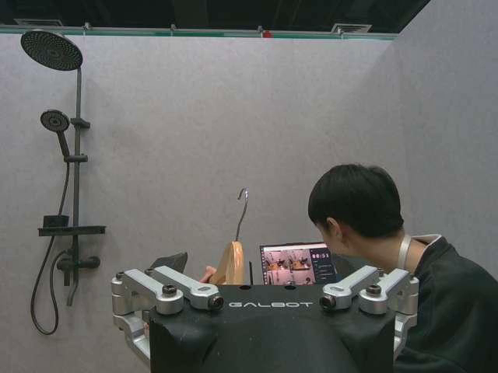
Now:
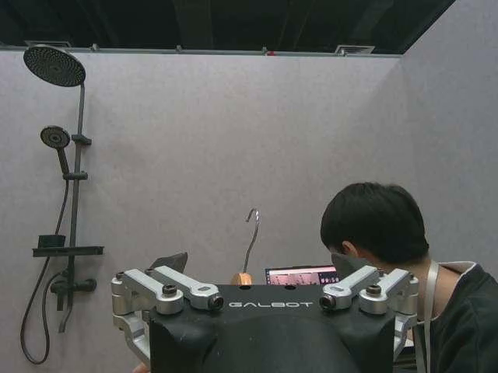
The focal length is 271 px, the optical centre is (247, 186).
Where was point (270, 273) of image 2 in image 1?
[264, 249]
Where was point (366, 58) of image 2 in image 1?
[360, 39]
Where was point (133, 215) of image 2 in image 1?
[133, 196]
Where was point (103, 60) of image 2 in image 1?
[98, 42]
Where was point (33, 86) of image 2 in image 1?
[28, 69]
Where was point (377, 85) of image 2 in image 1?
[371, 68]
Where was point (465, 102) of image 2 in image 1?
[453, 85]
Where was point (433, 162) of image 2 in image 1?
[421, 144]
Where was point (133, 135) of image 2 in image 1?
[130, 118]
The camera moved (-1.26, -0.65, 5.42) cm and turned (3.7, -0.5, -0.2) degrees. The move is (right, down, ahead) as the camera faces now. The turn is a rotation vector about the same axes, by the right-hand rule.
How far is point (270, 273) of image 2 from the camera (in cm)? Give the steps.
Same point in image 1: (264, 249)
Lens distortion: small
Corrected for the turn = (264, 249) rotated by (-3.7, 0.5, 0.2) degrees = (266, 268)
Disparity in y = 268 - 273 = -5 px, too small to triangulate
Depth: about 116.2 cm
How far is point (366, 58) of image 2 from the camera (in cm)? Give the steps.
Same point in image 1: (360, 39)
Lens distortion: small
Corrected for the turn = (360, 39) rotated by (-3.7, 0.5, 0.2) degrees = (360, 61)
Disparity in x = 360 - 366 = -6 px, too small to triangulate
Depth: about 152.6 cm
